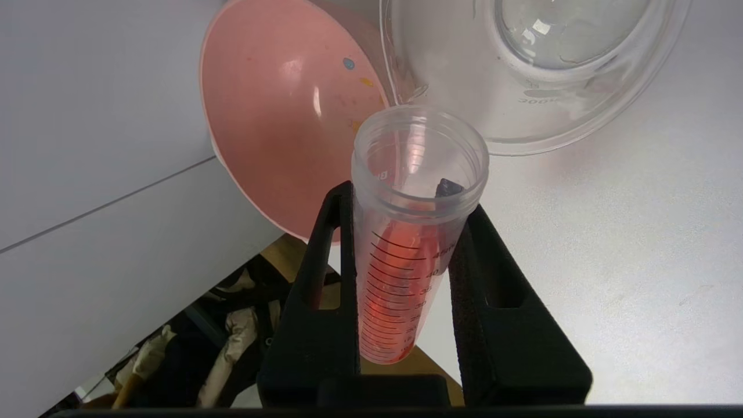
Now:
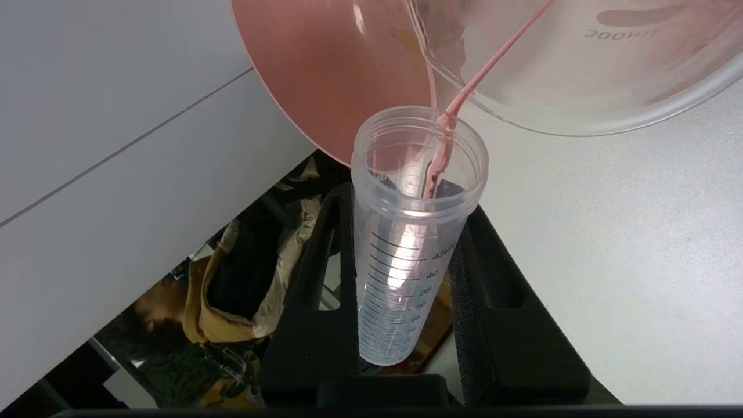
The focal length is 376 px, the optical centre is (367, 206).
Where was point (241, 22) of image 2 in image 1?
[210, 102]
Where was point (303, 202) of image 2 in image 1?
[230, 315]
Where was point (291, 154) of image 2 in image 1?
[229, 257]
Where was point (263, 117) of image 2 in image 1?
[206, 213]
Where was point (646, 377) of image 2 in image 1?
out of view
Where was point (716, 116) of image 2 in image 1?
[620, 182]
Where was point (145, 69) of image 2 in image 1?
[95, 146]
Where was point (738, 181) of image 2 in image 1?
[647, 237]
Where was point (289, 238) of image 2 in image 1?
[217, 355]
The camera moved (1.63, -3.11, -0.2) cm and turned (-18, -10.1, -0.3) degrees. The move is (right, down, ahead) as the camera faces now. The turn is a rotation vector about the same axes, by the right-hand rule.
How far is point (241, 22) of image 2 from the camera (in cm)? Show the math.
Same point in image 1: (210, 102)
Lens distortion: small
With the camera's turn undone = (210, 102) rotated by (18, 10.1, 0.3) degrees = (268, -32)
Shift in y = -32 − 22 = -54 px
Pixels from centre = -32 − 206 = -238 px
Depth = (focal length × move down − pixels from centre × move ahead) ÷ shift = (376 × (-3.11) − (-238) × (-0.2)) ÷ (-54) = (-1169.36 − 47.6) ÷ (-54) = -1216.96 ÷ (-54) = 22.5 cm
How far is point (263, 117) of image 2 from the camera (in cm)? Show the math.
Same point in image 1: (206, 213)
Lens distortion: small
With the camera's turn undone = (206, 213) rotated by (18, 10.1, 0.3) degrees = (275, 94)
Shift in y = 94 − 117 = -23 px
Pixels from centre = 94 − 206 = -112 px
Depth = (focal length × move down − pixels from centre × move ahead) ÷ shift = (376 × (-3.11) − (-112) × (-0.2)) ÷ (-23) = (-1169.36 − 22.4) ÷ (-23) = -1191.76 ÷ (-23) = 51.8 cm
